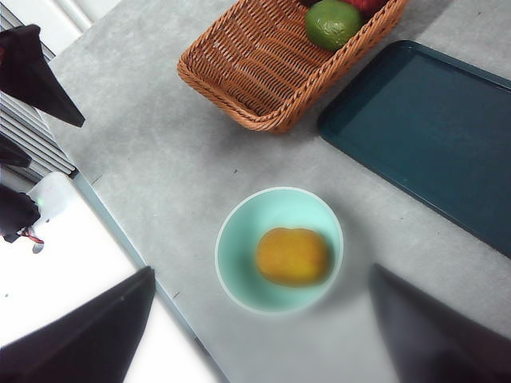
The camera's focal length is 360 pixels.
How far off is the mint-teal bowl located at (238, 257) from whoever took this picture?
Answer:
364 millimeters
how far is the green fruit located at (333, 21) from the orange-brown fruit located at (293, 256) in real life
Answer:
276 millimeters
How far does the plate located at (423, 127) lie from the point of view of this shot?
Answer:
387 millimeters
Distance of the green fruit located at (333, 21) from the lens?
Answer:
417 millimeters
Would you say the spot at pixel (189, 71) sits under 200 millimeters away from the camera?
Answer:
no
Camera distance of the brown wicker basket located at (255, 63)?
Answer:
502 millimeters
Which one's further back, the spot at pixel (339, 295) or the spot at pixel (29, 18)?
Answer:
the spot at pixel (29, 18)
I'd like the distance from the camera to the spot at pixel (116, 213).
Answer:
469 millimeters
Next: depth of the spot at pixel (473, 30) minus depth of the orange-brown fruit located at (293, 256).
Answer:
101 millimeters
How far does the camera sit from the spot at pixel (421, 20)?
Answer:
456 millimeters
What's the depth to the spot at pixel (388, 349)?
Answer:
107 millimeters
